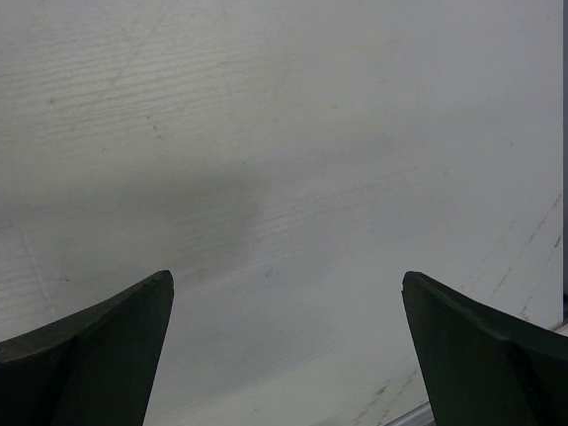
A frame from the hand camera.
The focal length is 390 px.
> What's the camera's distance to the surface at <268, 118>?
about 211 mm
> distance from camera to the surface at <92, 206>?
about 187 mm
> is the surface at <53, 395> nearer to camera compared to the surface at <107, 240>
yes
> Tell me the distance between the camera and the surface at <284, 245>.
about 227 mm
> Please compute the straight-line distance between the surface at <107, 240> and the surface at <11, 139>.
about 59 mm
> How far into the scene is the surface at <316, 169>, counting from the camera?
about 227 mm
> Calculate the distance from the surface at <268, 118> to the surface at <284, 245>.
about 72 mm
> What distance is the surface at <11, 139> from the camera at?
about 172 mm
